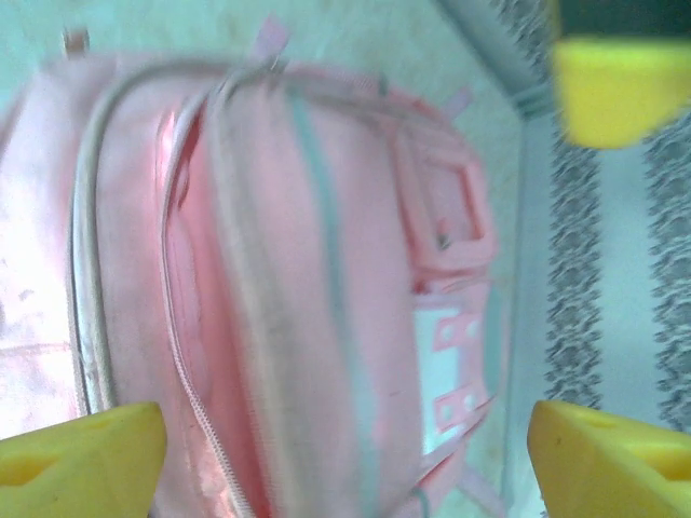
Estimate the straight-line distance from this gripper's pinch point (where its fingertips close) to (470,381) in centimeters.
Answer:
26.8

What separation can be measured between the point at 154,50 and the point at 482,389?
358mm

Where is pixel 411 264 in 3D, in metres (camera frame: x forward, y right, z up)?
(0.287, 0.045, -0.001)

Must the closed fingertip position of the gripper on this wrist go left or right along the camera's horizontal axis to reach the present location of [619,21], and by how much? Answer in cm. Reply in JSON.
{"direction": "right", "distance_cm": 5.5}

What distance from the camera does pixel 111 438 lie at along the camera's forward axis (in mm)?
74

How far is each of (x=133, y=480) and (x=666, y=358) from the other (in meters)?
0.620

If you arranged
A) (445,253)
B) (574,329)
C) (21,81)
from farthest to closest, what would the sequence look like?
(574,329), (445,253), (21,81)

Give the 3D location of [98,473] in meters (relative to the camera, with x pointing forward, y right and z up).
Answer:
(0.070, -0.041, -0.035)

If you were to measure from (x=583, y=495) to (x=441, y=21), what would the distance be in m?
0.642

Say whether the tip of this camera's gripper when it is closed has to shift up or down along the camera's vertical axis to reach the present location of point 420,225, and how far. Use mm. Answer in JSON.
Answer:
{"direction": "up", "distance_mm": 63}

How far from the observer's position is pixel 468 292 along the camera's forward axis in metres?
0.336

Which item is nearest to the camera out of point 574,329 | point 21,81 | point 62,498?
point 62,498

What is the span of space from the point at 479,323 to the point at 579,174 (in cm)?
46.9

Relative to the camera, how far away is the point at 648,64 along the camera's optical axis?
8.9 centimetres

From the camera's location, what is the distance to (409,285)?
0.926 ft

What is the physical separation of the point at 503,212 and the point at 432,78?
0.231m

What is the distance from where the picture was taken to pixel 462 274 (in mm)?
332

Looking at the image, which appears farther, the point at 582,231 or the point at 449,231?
the point at 582,231

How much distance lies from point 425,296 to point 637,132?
0.646 feet

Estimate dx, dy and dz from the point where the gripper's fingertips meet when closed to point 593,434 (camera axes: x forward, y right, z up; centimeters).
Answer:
(-1.9, 4.3, 0.5)

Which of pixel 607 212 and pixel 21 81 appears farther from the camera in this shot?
pixel 607 212

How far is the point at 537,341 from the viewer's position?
0.629 metres

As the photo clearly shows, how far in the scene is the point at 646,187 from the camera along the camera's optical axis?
605 millimetres

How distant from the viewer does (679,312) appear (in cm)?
52.5

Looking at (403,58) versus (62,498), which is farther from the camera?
(403,58)

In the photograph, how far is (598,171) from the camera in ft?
2.171

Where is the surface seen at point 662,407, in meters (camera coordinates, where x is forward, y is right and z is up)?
(0.502, 0.378, -0.172)
